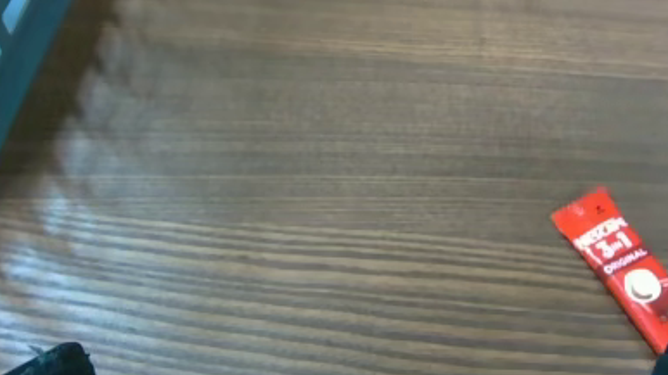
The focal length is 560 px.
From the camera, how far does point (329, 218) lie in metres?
0.287

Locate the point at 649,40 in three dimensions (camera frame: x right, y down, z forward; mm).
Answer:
(211, -98, 355)

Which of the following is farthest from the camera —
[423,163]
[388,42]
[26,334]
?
[388,42]

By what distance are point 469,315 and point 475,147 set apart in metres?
0.097

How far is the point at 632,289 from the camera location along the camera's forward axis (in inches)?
10.17

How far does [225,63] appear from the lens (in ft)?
1.118

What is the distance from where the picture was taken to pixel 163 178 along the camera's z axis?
0.982 ft

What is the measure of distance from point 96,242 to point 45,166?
56 millimetres

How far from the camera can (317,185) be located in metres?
0.297

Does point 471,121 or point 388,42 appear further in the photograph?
point 388,42

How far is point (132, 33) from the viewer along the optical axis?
35.2 cm

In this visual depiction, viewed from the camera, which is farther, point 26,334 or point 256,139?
point 256,139

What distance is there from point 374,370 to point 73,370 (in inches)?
6.87

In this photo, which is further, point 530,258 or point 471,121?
point 471,121

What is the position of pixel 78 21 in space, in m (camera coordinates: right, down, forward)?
(-0.158, -0.103, 0.357)

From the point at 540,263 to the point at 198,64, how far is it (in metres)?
0.225

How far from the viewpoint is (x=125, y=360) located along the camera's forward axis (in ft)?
0.828

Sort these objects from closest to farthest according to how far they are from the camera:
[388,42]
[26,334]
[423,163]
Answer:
1. [26,334]
2. [423,163]
3. [388,42]

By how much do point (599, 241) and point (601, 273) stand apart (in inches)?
0.67

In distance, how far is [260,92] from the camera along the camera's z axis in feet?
1.080

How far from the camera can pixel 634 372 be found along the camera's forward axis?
24.8cm

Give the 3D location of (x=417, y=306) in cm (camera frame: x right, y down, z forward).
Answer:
(4.0, 5.6, 26.4)

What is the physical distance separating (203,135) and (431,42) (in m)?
0.153
